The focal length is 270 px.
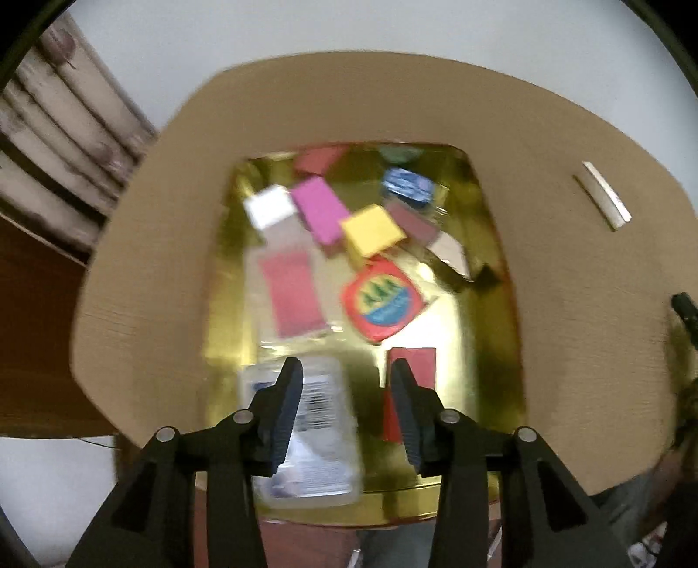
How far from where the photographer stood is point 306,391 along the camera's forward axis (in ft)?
0.423

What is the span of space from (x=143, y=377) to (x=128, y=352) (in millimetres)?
34

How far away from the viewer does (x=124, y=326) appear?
0.659ft

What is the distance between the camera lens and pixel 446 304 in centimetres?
17.6

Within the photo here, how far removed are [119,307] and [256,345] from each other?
18.3 centimetres

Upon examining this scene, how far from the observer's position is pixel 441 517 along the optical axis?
44 mm

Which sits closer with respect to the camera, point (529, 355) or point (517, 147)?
point (529, 355)

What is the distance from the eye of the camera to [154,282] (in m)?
0.210

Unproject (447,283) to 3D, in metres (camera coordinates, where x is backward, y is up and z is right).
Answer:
(-0.177, 0.007, 0.070)

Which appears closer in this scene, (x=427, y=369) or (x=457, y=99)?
(x=427, y=369)

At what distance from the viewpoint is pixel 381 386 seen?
0.537 feet

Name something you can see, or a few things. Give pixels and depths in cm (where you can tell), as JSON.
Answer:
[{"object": "white label", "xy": [323, 436], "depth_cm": 12.1}, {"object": "gold tin box", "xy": [493, 280]}, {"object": "red round-logo packet", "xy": [384, 297], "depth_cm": 15.9}, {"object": "pink block", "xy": [318, 210], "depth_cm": 18.0}, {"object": "yellow block", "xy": [375, 232], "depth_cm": 16.2}, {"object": "red card", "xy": [414, 368]}]

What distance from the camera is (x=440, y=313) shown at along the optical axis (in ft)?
0.574

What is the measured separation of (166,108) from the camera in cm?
44.3

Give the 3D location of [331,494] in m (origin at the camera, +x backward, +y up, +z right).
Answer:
(-0.111, -0.103, -0.008)

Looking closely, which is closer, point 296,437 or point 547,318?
point 296,437

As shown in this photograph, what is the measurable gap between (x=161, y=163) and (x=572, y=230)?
488mm

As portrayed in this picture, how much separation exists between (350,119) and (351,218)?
6.48 inches
